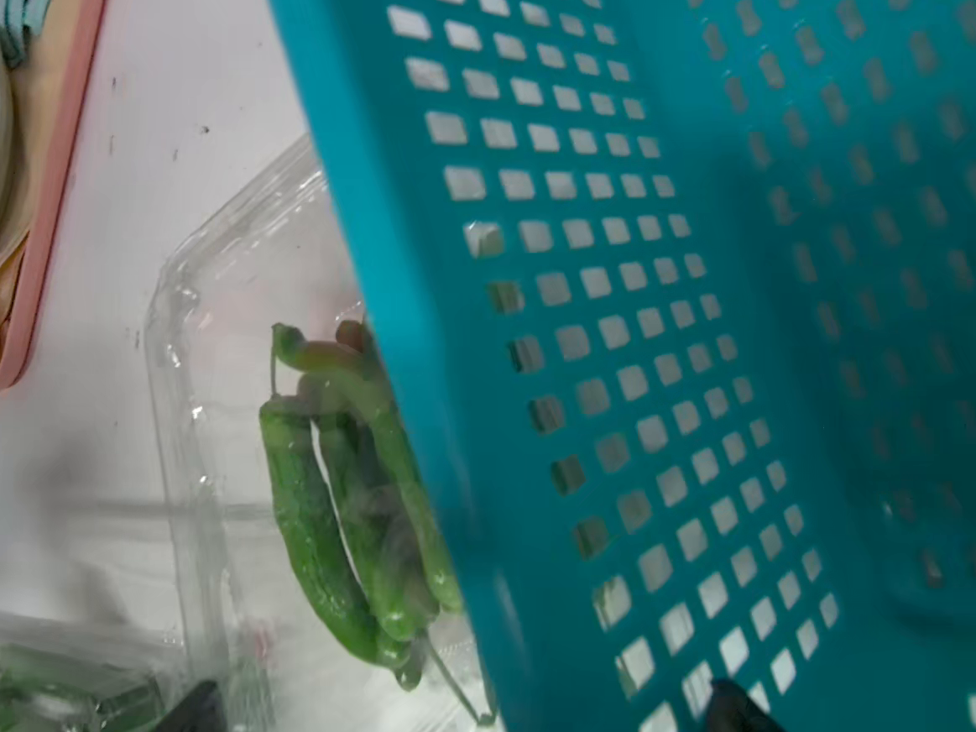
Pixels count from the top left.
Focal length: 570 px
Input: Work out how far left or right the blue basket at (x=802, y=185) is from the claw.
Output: right by 0.088 meters
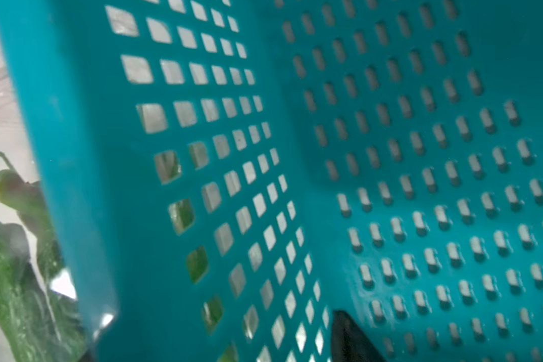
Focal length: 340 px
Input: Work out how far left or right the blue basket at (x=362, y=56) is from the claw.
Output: right by 0.054 meters
